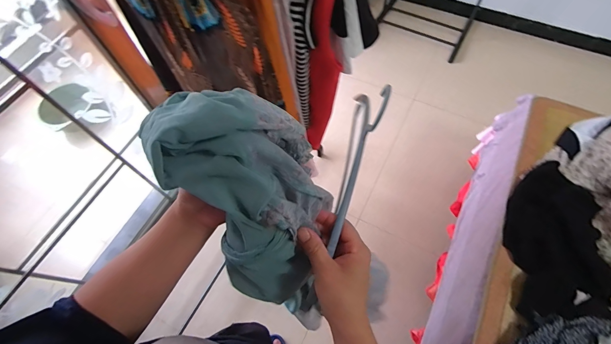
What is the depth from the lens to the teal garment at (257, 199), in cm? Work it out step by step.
Edge pixels: (168, 98), (305, 283)
Actual size across the view: about 25.5 cm
Apparent size = sqrt((305 - 168)^2 + (283 - 98)^2) = 230 px
Focal length: about 310 px
Depth = focal length * actual size / apparent size = 310 * 25.5 / 230 = 34.4 cm
